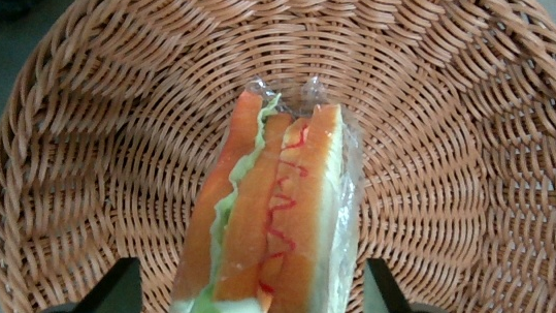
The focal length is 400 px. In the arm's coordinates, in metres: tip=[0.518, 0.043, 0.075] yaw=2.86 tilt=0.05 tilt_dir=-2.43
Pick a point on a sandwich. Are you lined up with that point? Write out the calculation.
Sandwich: pixel (266, 233)
Where the gripper would land: (255, 269)
Offset right in the image ≈ 0.005 m
Offset up in the image ≈ 0.029 m
Image right, in the arm's axes = (cos(yaw), sin(yaw)) = (cos(2.86), sin(2.86)) = (-0.961, 0.278)
Image up, in the arm's axes = (-sin(yaw), cos(yaw)) = (-0.278, -0.961)
Move = offset right × image right + offset up × image up = 0.005 × (-0.961, 0.278) + 0.029 × (-0.278, -0.961) = (-0.013, -0.026) m
Goal = tip + move = (0.518, 0.043) + (-0.013, -0.026) = (0.505, 0.017) m
Length of the move = √((-0.013)² + (-0.026)²) = 0.029 m
Lined up (within 0.02 m)? 0.029 ≥ 0.02, so no
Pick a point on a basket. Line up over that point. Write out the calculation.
Basket: pixel (489, 147)
Where the gripper would land: (255, 269)
Offset right in the image ≈ 0.128 m
Offset up in the image ≈ 0.040 m
Image right, in the arm's axes = (cos(yaw), sin(yaw)) = (cos(2.86), sin(2.86)) = (-0.961, 0.278)
Image up, in the arm's axes = (-sin(yaw), cos(yaw)) = (-0.278, -0.961)
Move = offset right × image right + offset up × image up = 0.128 × (-0.961, 0.278) + 0.040 × (-0.278, -0.961) = (-0.134, -0.003) m
Goal = tip + move = (0.518, 0.043) + (-0.134, -0.003) = (0.384, 0.040) m
Length of the move = √((-0.134)² + (-0.003)²) = 0.134 m
Lined up before moving (within 0.02 m)? 0.134 ≥ 0.02, so no
